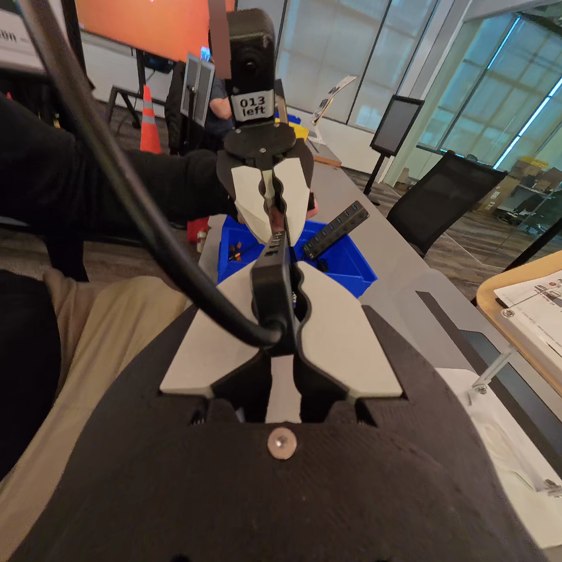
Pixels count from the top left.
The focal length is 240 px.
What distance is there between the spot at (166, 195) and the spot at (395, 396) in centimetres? 35
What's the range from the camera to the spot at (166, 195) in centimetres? 32
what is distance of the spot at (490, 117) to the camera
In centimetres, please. 448
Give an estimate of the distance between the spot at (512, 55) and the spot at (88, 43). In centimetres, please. 648
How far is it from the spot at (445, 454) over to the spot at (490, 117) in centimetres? 671
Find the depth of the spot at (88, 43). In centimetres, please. 315
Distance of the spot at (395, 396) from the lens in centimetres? 6
